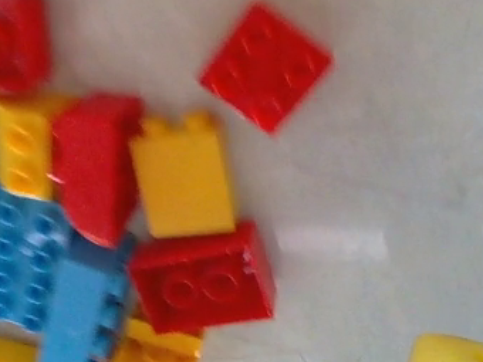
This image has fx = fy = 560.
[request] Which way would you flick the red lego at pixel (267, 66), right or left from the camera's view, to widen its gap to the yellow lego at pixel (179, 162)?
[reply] right
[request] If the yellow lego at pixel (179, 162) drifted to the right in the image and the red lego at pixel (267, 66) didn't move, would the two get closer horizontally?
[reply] yes
